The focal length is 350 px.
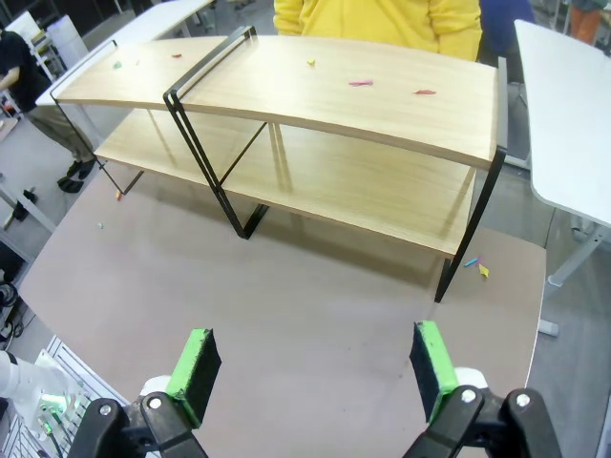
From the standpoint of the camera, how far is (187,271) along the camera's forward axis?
66.6cm

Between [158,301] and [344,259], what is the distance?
37.5 cm

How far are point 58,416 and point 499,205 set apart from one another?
1.669 m

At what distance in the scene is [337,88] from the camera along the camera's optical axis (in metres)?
0.379

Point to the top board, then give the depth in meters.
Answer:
(363,106), 0.353 meters

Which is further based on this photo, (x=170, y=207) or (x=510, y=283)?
(x=170, y=207)

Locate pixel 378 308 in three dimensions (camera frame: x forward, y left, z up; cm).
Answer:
(57.2, -11.6, -12.4)

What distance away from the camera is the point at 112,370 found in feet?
1.848

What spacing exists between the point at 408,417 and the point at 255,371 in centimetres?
25.6

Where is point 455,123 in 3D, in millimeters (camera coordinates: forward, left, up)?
(322, -150, 115)

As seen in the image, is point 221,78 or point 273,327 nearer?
point 221,78

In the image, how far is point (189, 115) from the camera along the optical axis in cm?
68.5

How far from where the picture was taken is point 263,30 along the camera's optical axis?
7.904 feet

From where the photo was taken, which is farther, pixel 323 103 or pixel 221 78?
pixel 221 78

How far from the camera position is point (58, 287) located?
0.688 metres

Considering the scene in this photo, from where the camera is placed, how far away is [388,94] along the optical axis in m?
0.361

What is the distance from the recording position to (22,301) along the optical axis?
1.451 metres

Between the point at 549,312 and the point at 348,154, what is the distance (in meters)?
1.014
